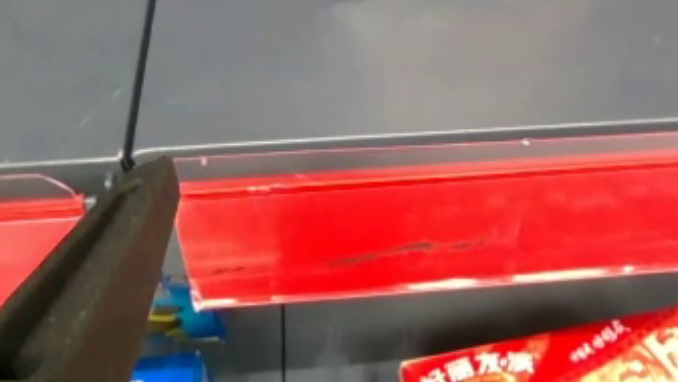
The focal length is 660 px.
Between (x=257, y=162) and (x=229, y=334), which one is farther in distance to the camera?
(x=229, y=334)

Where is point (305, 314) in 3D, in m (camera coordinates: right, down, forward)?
(-0.028, 0.108, 0.580)

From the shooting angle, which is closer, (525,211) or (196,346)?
(525,211)

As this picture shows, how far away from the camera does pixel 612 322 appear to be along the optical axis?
46.2 cm

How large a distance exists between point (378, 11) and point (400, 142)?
54 mm

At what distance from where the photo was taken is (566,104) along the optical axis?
187mm

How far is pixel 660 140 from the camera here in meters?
0.181

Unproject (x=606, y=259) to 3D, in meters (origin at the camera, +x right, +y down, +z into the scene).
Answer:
(0.080, 0.021, 0.191)

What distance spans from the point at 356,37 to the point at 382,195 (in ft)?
0.185

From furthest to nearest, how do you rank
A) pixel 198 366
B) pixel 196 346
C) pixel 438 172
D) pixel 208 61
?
pixel 196 346 → pixel 198 366 → pixel 208 61 → pixel 438 172

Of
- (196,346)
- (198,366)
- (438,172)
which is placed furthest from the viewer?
(196,346)

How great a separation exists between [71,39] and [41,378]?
15.8 cm

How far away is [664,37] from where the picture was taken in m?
0.200

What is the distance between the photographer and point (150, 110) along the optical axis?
19.3 cm

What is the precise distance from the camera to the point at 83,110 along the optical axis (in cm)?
19.4

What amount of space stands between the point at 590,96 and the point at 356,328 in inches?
16.37

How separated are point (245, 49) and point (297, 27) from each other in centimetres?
1.8

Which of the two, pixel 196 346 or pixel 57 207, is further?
pixel 196 346

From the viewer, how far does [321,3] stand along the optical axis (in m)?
0.215

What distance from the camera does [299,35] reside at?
0.207 metres

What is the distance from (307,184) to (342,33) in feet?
0.186

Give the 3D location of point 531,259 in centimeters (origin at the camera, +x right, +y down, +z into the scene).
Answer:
(5.7, 2.0, 19.0)

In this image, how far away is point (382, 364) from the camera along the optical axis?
556 millimetres
